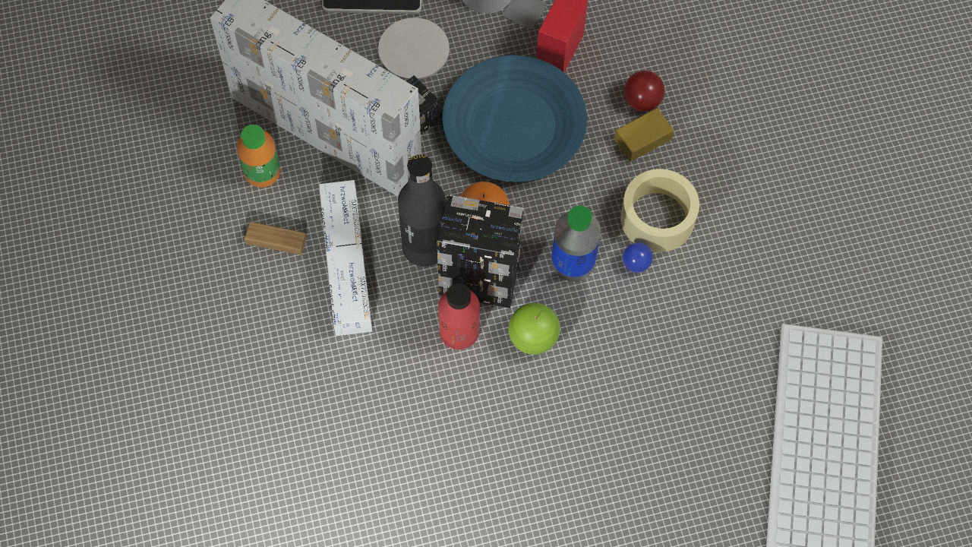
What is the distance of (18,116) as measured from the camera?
7.009 ft

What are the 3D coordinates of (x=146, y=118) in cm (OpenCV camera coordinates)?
(-46.9, -21.4, 213.7)

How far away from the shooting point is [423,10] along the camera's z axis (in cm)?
221.3

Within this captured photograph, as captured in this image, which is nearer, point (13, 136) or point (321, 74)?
point (321, 74)

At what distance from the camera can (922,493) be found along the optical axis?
6.348ft

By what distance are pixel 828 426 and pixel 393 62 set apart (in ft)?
2.548

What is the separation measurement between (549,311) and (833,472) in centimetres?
40.7

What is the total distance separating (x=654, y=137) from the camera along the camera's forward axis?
210.3cm

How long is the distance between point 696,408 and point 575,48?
1.795ft

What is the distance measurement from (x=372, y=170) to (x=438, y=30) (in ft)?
0.841

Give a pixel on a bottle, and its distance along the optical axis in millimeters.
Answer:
[258, 156], 2027 millimeters

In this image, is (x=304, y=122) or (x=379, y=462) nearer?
(x=379, y=462)

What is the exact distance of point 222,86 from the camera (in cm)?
215.9

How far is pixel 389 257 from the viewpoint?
80.99 inches

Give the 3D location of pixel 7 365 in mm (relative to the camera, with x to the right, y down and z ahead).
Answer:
(-616, 118, 1990)

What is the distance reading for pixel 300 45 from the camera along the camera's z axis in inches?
76.79

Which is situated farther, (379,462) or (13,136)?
(13,136)

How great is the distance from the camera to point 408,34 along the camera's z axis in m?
2.192
